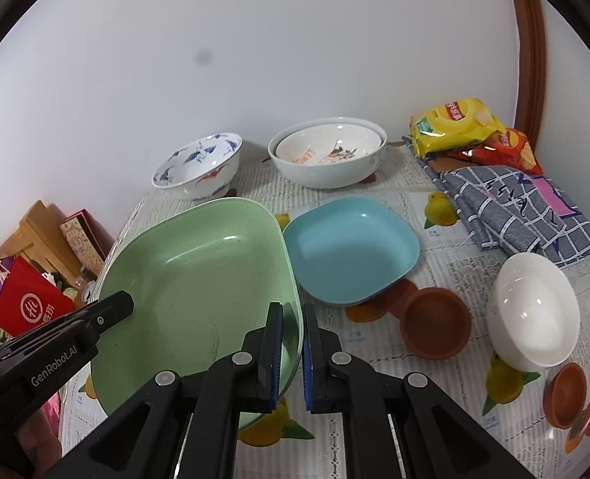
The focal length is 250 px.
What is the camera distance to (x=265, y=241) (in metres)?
0.15

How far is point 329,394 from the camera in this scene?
6.4 cm

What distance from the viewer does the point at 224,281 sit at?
0.15 metres

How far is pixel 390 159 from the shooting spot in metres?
0.42

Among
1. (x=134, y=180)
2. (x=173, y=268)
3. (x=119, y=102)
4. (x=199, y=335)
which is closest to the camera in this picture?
(x=199, y=335)

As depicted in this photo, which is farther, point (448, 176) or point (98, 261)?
point (98, 261)

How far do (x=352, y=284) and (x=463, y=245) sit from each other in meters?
0.16

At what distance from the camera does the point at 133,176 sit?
0.53m

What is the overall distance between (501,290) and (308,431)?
0.21 metres

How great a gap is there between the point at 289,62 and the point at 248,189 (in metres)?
0.26

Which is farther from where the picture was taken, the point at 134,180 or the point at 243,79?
the point at 134,180

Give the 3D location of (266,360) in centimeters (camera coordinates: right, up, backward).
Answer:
(-1.0, -4.0, -7.5)

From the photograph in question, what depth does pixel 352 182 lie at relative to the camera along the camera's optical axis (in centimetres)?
35.4

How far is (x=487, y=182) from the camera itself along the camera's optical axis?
27.7 centimetres

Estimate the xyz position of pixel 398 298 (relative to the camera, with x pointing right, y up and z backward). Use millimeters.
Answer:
(110, -61, -241)

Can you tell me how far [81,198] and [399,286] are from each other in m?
0.85

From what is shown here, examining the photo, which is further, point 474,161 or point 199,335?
point 474,161

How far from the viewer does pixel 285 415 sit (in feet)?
0.59

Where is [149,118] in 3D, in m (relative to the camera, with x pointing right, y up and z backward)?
(-0.321, 0.272, -0.431)

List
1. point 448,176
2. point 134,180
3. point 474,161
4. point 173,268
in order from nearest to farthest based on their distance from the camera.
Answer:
point 173,268, point 448,176, point 474,161, point 134,180

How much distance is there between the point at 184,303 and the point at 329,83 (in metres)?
0.45

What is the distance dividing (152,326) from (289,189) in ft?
1.03

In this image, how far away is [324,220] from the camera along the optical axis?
1.052 ft
